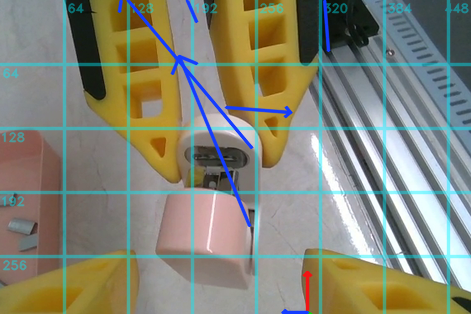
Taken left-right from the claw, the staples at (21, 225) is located 19 centimetres to the left.
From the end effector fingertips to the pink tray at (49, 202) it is 26 centimetres.
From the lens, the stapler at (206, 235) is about 8 centimetres away.
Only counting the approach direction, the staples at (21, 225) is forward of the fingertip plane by 18 centimetres.
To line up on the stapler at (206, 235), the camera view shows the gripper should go up.
